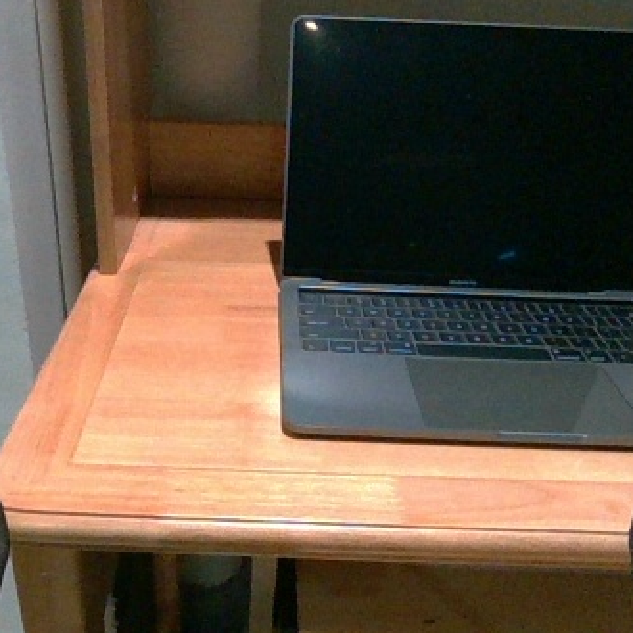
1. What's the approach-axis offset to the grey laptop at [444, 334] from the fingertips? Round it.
approx. 38 cm
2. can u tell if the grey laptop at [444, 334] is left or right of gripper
right
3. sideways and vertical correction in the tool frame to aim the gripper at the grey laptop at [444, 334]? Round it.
right 12 cm / down 17 cm
